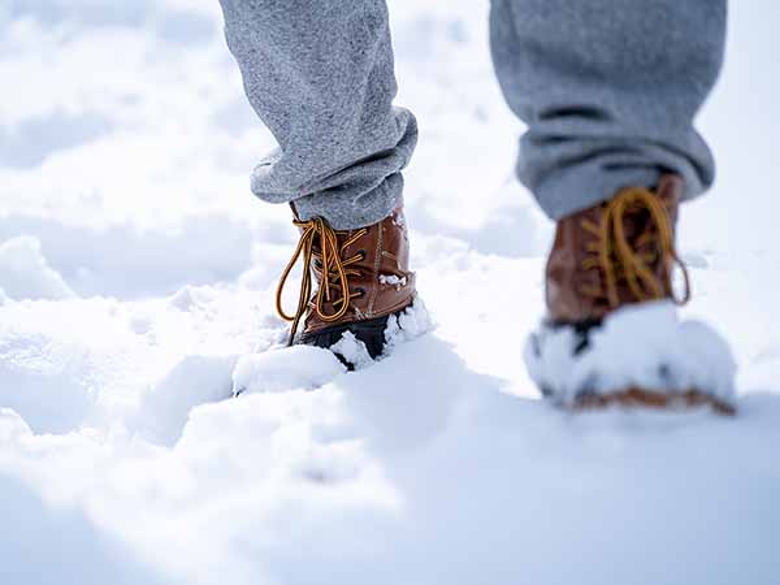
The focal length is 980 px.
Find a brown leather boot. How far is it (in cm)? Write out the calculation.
Position in the image: (618, 276)
Edge pixels: (618, 193), (623, 403)
Span in the image = √((623 - 618)² + (403 - 193)²) = 210 px
Physical span ≈ 18.7 cm
Distance from the camera = focal length × physical span / span in the image = 980 × 18.7 / 210 = 87.3 cm
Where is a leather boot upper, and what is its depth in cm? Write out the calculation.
Position in the image: (351, 273)
Edge pixels: (278, 307), (408, 246)
Span in the image = √((408 - 278)² + (307 - 246)²) = 144 px
Physical span ≈ 17.2 cm
Distance from the camera = focal length × physical span / span in the image = 980 × 17.2 / 144 = 117.1 cm
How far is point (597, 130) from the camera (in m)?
0.86
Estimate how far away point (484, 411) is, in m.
0.88
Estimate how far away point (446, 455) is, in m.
0.85
